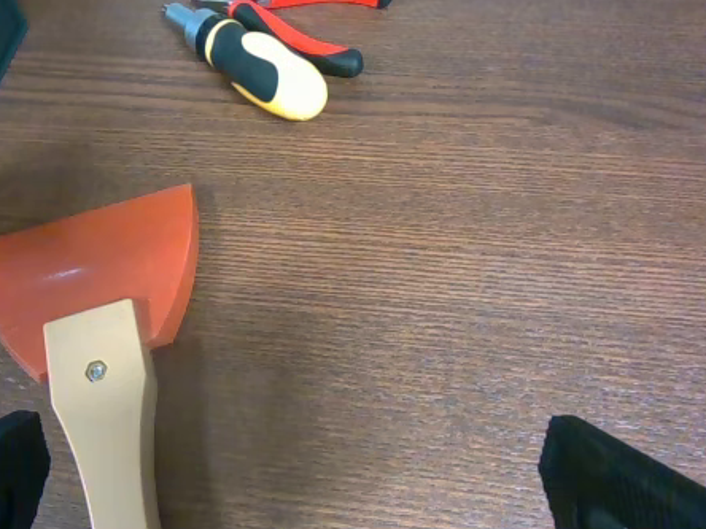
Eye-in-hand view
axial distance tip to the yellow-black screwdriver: 0.168 m
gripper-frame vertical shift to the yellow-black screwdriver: Up: 0.047 m
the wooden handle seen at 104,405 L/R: Left
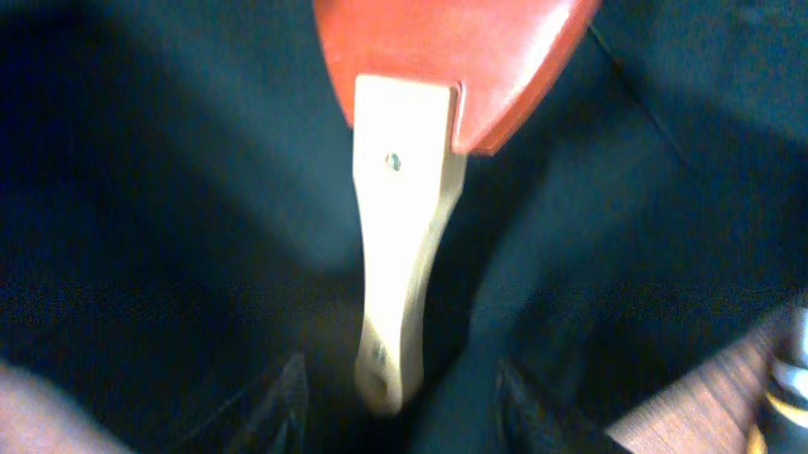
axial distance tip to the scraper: 0.048 m
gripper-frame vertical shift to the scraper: Up: 0.065 m
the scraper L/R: Right
